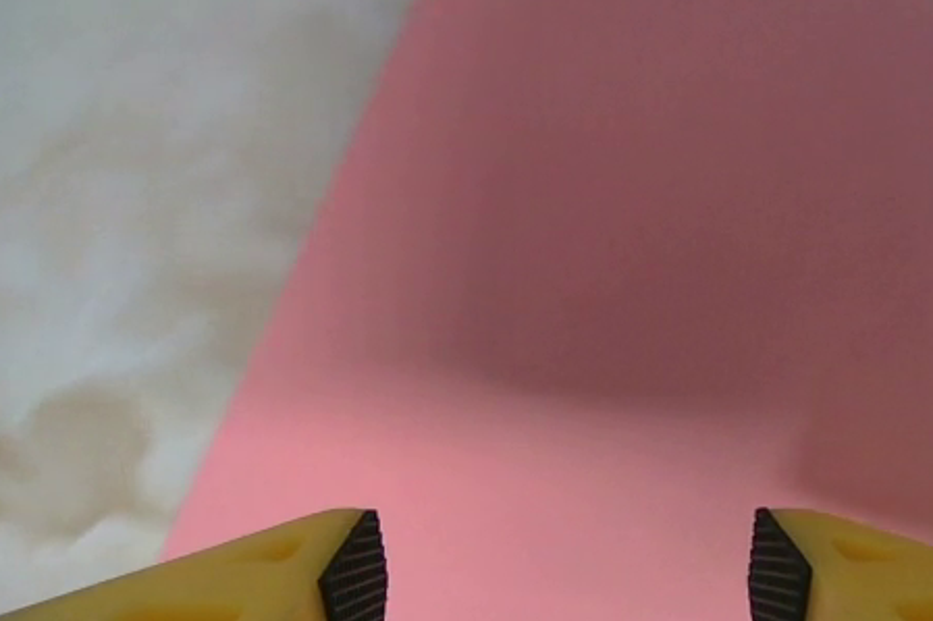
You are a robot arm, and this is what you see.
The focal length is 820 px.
fingertip-to-pink paper near (709, 229) lateral offset: 0.018 meters right.
Cam view up-or-down from the gripper's centerline for the pink paper near (709, 229): Up.
jaw tips to the pink paper near (709, 229) forward along the gripper's pointing direction: 0.023 meters.
